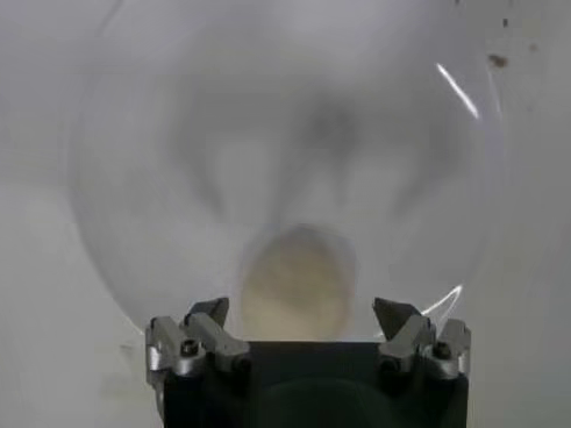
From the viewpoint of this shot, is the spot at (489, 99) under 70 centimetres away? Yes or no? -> Yes.
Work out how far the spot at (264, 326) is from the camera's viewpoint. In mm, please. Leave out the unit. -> 297
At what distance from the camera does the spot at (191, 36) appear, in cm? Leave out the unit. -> 26.6
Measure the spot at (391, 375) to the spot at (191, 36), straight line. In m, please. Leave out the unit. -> 0.246
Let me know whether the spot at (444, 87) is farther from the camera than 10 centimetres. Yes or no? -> Yes.
